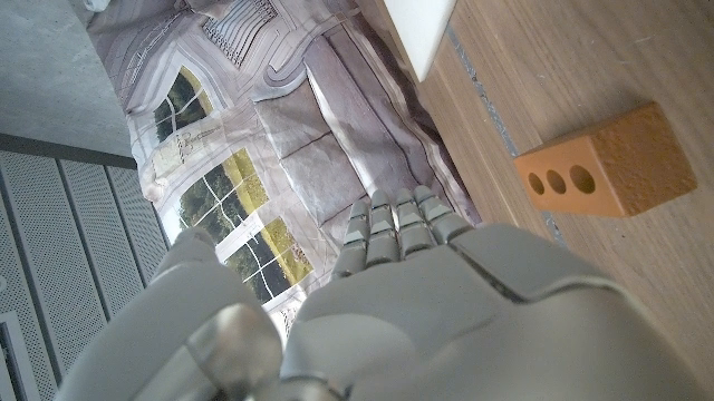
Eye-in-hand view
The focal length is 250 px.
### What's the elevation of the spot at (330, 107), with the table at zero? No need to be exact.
Around 8 inches

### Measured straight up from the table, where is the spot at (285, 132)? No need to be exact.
Around 13 inches

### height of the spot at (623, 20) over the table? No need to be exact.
Around 0 inches

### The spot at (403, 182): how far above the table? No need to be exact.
Around 5 inches

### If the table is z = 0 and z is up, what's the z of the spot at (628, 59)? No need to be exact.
Around 0 inches

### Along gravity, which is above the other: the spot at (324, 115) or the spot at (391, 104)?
The spot at (324, 115)

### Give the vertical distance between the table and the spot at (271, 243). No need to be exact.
Around 18 inches

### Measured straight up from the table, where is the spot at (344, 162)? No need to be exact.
Around 9 inches

